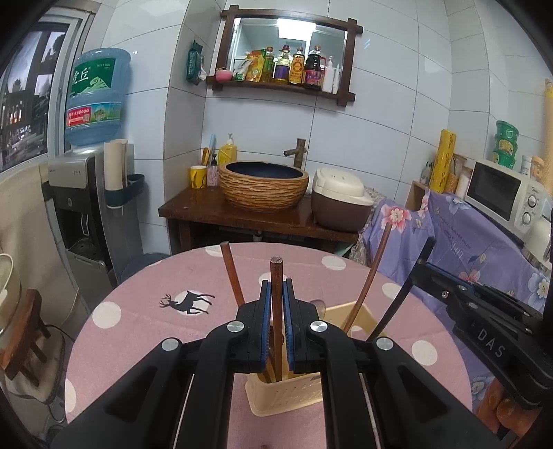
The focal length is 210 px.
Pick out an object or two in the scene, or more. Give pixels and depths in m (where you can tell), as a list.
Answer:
- pink polka-dot table [138, 332]: 0.283 m
- brown wooden chopstick [277, 276]: 0.115 m
- spoon bowl [320, 306]
- woven basin [264, 185]: 0.721 m
- cream perforated utensil holder [283, 397]: 0.167 m
- brown counter [207, 211]: 0.760 m

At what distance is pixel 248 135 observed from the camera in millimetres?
1028

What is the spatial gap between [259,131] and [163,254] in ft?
2.56

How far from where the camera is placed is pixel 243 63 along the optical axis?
2.583 feet

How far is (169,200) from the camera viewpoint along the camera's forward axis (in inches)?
32.03

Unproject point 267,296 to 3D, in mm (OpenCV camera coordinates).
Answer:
(-5, 32, 100)

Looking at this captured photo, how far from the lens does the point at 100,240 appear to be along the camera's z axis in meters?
0.58

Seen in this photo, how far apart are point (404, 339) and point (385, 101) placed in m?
1.15

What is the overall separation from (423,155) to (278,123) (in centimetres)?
89.5

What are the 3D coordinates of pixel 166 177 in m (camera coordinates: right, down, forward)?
(-0.454, -0.222, 0.764)

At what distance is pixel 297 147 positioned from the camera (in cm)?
97.2

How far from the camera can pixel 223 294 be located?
0.41 metres

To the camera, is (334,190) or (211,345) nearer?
(211,345)

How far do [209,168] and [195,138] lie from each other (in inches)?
7.52

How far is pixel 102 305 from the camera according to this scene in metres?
0.30

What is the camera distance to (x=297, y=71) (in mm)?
795

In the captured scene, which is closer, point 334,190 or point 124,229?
point 334,190
